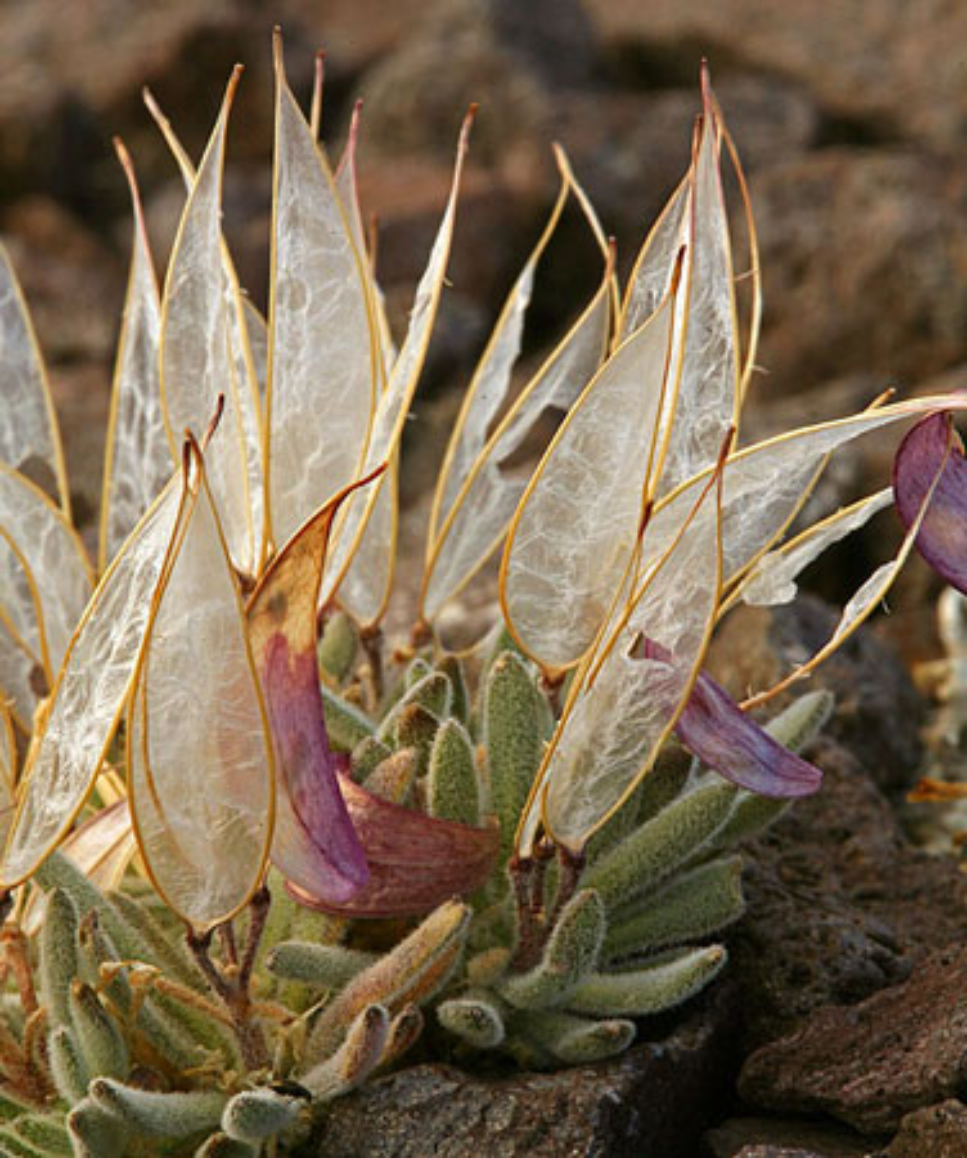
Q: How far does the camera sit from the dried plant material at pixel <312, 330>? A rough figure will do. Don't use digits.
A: One hundred sixty-four millimetres.
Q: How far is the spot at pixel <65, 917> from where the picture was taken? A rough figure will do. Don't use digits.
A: One hundred fifty-two millimetres.
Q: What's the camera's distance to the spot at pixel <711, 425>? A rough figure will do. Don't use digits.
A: One hundred fifty-six millimetres.
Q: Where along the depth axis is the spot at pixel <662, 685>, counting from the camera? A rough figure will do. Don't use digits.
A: One hundred forty-eight millimetres.
